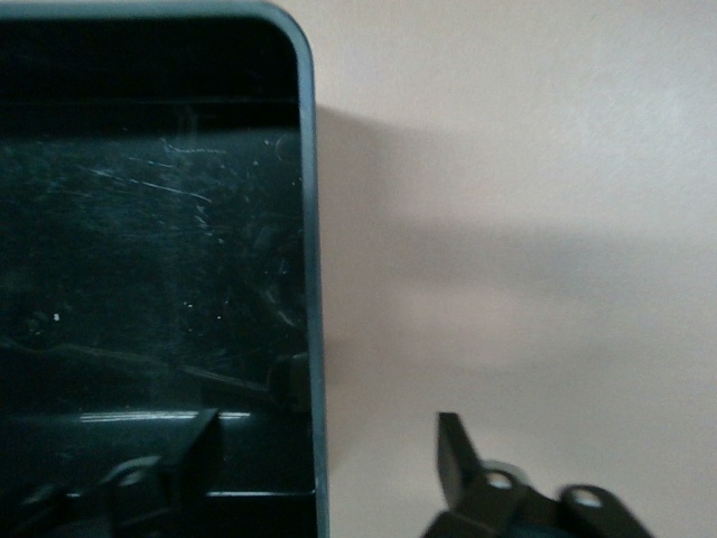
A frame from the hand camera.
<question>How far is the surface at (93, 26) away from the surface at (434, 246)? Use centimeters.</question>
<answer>About 15.8 cm apart.</answer>
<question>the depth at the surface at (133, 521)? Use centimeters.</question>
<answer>About 9.2 cm from the camera.</answer>
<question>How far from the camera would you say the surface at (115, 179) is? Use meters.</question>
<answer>It's roughly 0.206 m from the lens.</answer>
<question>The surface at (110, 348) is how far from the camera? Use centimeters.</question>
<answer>I'd say 22.6 cm.</answer>
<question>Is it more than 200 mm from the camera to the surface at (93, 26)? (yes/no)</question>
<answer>no</answer>
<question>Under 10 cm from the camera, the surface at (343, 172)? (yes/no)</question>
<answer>no</answer>
